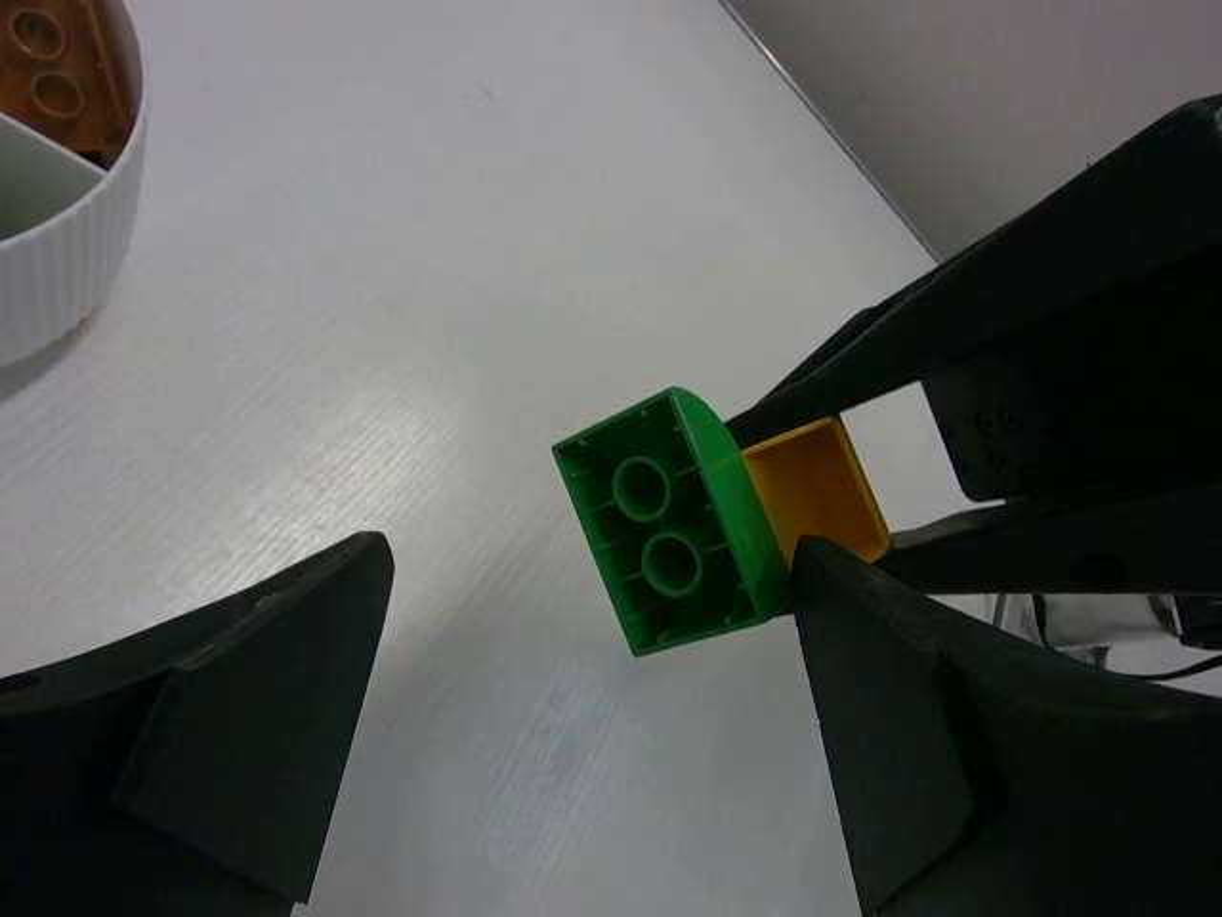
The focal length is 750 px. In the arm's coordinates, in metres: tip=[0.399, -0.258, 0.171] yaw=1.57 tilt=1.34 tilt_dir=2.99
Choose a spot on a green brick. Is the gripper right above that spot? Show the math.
Green brick: pixel (671, 526)
Going straight down, the gripper lands at: (580, 553)
Offset right in the picture ~ 0.013 m
Offset up in the picture ~ 0.004 m
Picture right, in the arm's axes = (cos(yaw), sin(yaw)) = (cos(1.57), sin(1.57)) = (0.001, 1.000)
Picture up, in the arm's axes = (-sin(yaw), cos(yaw)) = (-1.000, 0.001)
Move = offset right * picture right + offset up * picture up = 0.013 * (0.001, 1.000) + 0.004 * (-1.000, 0.001) = (-0.004, 0.013) m
New position = tip + move = (0.399, -0.258) + (-0.004, 0.013) = (0.395, -0.245) m
Distance to move = sqrt((-0.004)**2 + 0.013**2) = 0.014 m
Lined up (within 0.02 m)? 0.014 < 0.02, so yes
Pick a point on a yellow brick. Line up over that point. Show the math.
Yellow brick: pixel (820, 486)
Going straight down, the gripper lands at: (580, 553)
Offset right in the picture ~ 0.048 m
Offset up in the picture ~ 0.017 m
Picture right, in the arm's axes = (cos(yaw), sin(yaw)) = (cos(1.57), sin(1.57)) = (0.001, 1.000)
Picture up, in the arm's axes = (-sin(yaw), cos(yaw)) = (-1.000, 0.001)
Move = offset right * picture right + offset up * picture up = 0.048 * (0.001, 1.000) + 0.017 * (-1.000, 0.001) = (-0.017, 0.048) m
New position = tip + move = (0.399, -0.258) + (-0.017, 0.048) = (0.382, -0.210) m
Distance to move = sqrt((-0.017)**2 + 0.048**2) = 0.051 m
Lined up before moving (within 0.02 m)? 0.051 >= 0.02, so no
